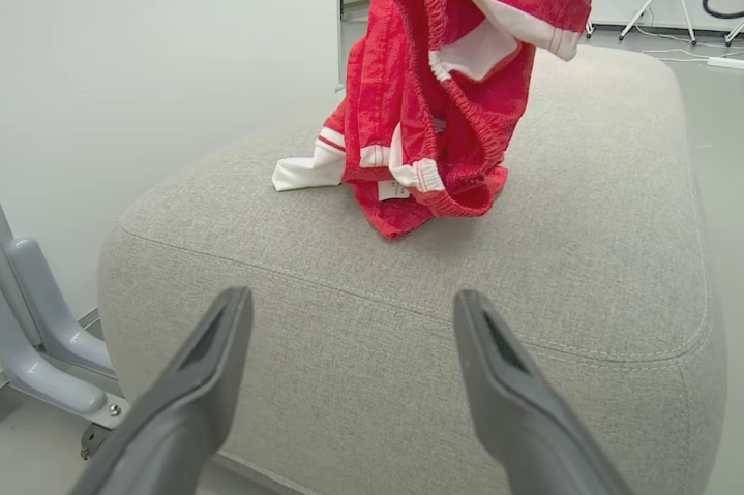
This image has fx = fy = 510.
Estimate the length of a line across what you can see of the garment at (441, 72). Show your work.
Actual size ≈ 12.0 cm
Opposite edges: (367, 33), (521, 114)
Size in the image = √((521 − 367)² + (114 − 33)²) = 174 px
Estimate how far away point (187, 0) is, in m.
0.84
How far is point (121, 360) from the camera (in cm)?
52.0
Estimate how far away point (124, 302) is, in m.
0.48
